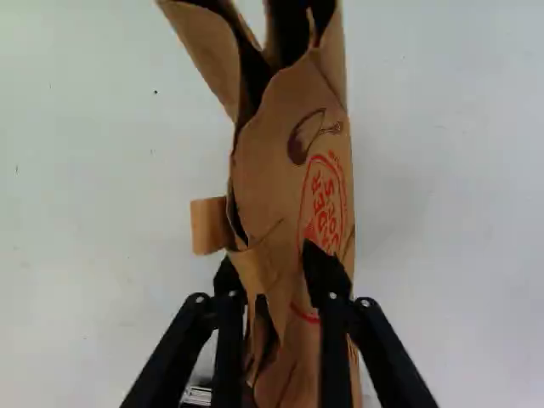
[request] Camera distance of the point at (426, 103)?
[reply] The point at (426, 103) sits 39.1cm from the camera.
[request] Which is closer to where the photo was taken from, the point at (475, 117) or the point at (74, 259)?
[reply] The nearer to the camera, of the point at (475, 117) and the point at (74, 259), is the point at (475, 117).
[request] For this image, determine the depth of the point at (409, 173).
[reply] The z-distance from the camera to the point at (409, 173) is 42.4cm.
